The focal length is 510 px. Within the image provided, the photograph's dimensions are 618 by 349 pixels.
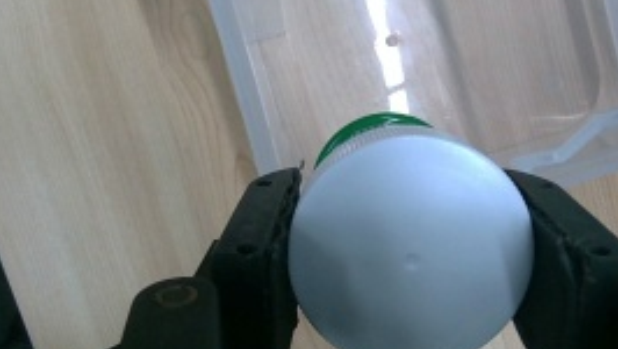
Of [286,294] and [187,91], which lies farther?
[187,91]

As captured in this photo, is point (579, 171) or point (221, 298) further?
point (579, 171)

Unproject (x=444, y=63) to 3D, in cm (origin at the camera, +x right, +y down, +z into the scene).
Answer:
(7.2, -5.9, 26.3)

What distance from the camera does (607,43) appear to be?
0.262 meters

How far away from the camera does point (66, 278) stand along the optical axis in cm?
27.2

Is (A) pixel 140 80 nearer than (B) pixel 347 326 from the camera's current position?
No

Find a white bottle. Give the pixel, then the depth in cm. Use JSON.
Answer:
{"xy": [410, 257], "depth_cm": 8.0}

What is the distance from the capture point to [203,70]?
0.265 metres

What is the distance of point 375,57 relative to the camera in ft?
0.862

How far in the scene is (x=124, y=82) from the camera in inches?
10.46

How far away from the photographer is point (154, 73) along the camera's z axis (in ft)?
0.870

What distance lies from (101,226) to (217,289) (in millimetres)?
218

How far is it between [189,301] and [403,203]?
35 millimetres

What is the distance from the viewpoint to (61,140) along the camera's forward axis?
268 millimetres

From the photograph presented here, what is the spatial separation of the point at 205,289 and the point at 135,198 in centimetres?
21.2

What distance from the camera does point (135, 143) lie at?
268 millimetres

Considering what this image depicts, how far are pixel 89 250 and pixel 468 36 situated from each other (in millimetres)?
227

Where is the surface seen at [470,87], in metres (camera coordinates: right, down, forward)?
(0.087, -0.047, 0.263)
